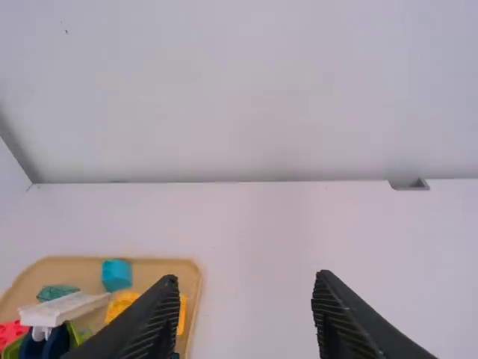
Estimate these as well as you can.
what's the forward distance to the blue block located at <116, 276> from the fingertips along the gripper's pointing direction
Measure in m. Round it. 0.22 meters.
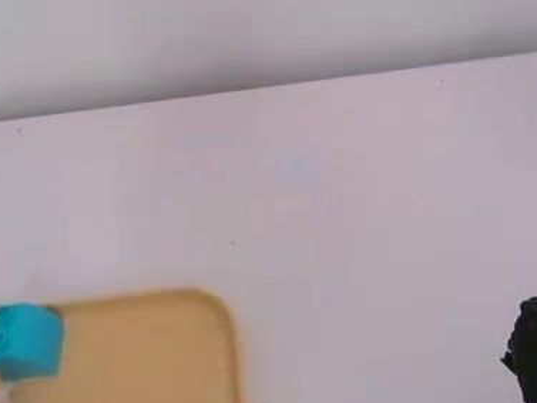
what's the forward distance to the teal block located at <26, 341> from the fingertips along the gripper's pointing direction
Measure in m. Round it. 0.15 meters.
